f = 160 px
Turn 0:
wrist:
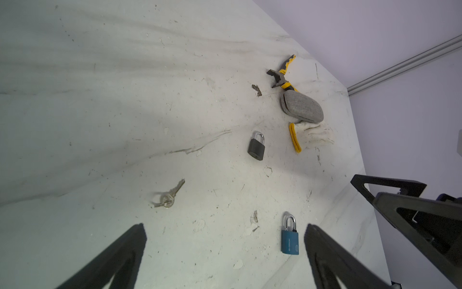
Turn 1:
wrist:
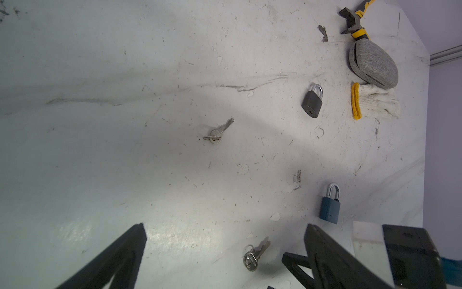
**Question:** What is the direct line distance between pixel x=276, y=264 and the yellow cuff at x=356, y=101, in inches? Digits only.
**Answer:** 12.6

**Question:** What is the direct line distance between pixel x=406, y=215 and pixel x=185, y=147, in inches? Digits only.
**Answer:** 25.0

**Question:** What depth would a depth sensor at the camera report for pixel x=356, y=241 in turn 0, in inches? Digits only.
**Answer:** 18.0

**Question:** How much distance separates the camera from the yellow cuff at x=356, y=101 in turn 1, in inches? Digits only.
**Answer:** 12.8

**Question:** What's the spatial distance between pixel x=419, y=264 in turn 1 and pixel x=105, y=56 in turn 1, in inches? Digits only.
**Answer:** 11.1

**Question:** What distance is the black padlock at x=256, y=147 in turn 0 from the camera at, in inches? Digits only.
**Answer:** 12.0

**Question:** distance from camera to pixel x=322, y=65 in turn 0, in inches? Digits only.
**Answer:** 26.5

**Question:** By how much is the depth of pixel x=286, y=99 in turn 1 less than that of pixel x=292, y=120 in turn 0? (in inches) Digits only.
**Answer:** 6.8

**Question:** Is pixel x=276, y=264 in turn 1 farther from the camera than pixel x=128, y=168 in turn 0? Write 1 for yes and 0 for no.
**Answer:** 1

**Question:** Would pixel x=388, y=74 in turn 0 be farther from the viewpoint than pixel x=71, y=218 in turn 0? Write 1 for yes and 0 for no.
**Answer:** 1

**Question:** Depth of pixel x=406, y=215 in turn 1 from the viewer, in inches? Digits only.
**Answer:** 17.7

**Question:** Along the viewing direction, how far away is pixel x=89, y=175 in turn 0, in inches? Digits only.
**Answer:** 6.7

